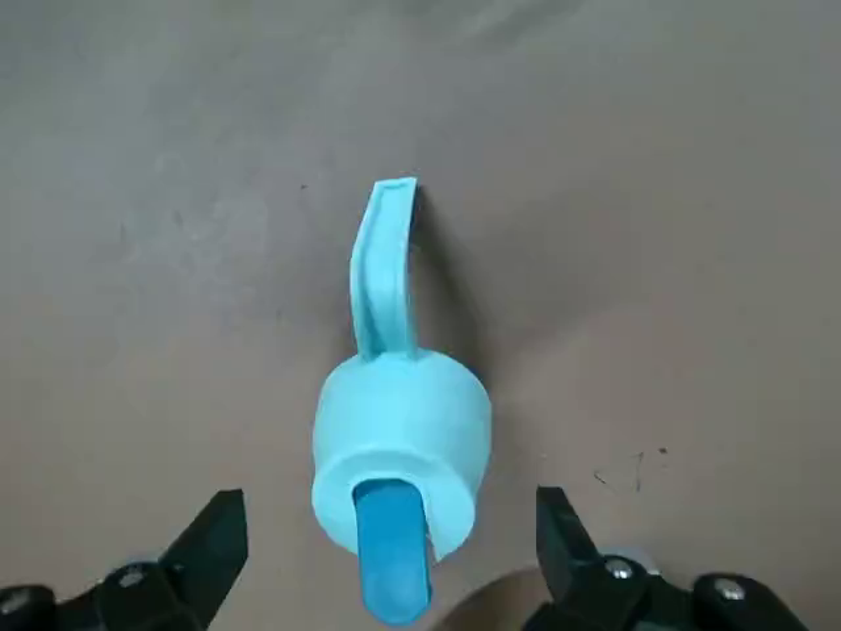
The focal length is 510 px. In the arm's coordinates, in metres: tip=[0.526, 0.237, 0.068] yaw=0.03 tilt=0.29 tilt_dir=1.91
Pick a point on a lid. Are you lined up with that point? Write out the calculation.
Lid: at (401, 426)
Spot straight below the gripper: (394, 495)
Error right in the picture ≈ 0.003 m
Error up in the picture ≈ 0.021 m
Picture right, in the arm's axes = (cos(yaw), sin(yaw)) = (cos(0.03), sin(0.03)) = (1.000, 0.030)
Picture up, in the arm's axes = (-sin(yaw), cos(yaw)) = (-0.030, 1.000)
Move = error right · picture right + error up · picture up = 0.003 · (1.000, 0.030) + 0.021 · (-0.030, 1.000) = (0.002, 0.021) m
Target = tip + move = (0.526, 0.237) + (0.002, 0.021) = (0.528, 0.258) m
Length of the move = √(0.002² + 0.021²) = 0.021 m
Lined up (within 0.02 m)? 0.021 ≥ 0.02, so no
